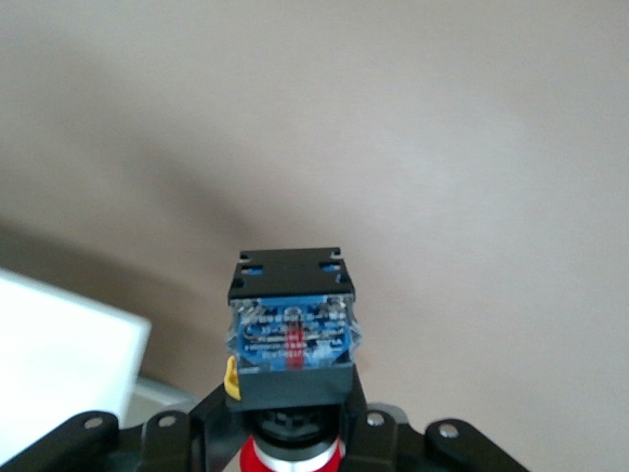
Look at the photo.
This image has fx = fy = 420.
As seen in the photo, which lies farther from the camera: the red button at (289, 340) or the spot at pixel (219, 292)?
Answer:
The spot at pixel (219, 292)
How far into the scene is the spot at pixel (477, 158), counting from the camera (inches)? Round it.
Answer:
14 inches
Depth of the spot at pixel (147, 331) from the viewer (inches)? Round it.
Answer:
15 inches
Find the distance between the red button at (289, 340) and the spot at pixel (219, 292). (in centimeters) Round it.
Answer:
27 centimeters
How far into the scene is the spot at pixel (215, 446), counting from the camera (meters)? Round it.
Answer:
0.11 meters
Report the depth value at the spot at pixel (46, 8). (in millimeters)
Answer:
355 millimeters
